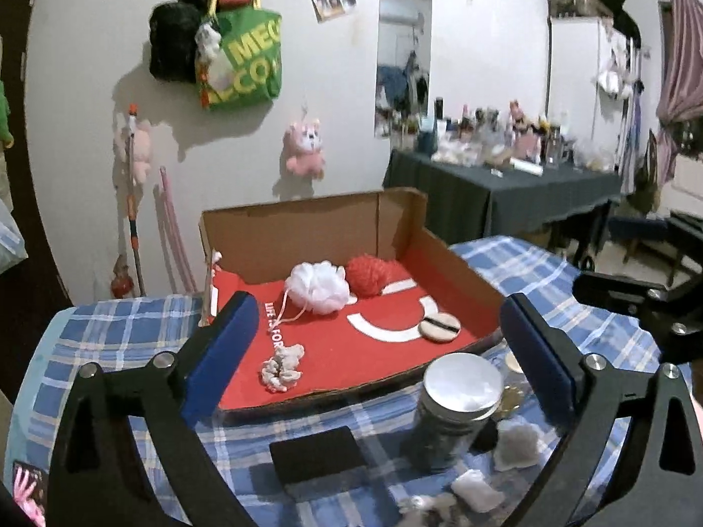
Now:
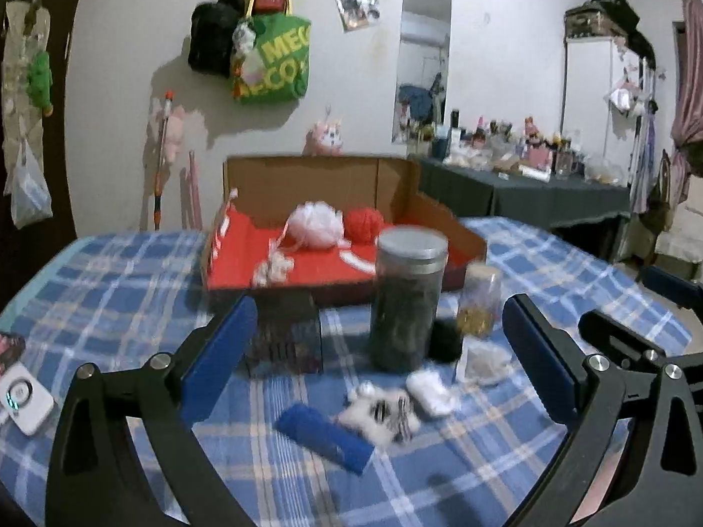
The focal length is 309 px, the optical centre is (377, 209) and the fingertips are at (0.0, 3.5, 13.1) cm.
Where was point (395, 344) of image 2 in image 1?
[439, 456]
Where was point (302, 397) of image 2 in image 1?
[355, 517]
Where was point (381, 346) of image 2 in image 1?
[423, 453]
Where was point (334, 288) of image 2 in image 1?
[359, 389]
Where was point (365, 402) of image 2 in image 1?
[417, 514]
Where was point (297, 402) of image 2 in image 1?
out of view
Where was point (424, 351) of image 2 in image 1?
[465, 452]
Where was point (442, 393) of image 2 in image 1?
[489, 494]
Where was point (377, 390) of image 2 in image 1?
[427, 500]
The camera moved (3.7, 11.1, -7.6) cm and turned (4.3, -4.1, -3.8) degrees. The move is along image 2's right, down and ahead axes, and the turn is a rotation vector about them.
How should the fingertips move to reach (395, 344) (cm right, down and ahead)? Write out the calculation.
Match in image 1: (439, 456)
Lens distortion: too large to triangulate
Estimated depth: about 24.9 cm
Right of the camera: about 1.6 cm
Down from the camera: about 11.7 cm
From the fingertips = (right, down, depth) - fingertips = (1.6, 11.7, 24.9) - (0.0, 3.5, 13.1) = (1.6, 8.2, 11.8) cm
Between the fingers? no
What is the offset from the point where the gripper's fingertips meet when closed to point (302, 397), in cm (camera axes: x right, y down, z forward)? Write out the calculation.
Match in image 1: (355, 517)
Lens distortion: too large to triangulate
Estimated depth: about 21.8 cm
Right of the camera: about -6.3 cm
Down from the camera: about 15.8 cm
From the fingertips = (right, down, depth) - fingertips = (-6.3, 15.8, 21.8) - (0.0, 3.5, 13.1) = (-6.3, 12.3, 8.7) cm
Between the fingers? no
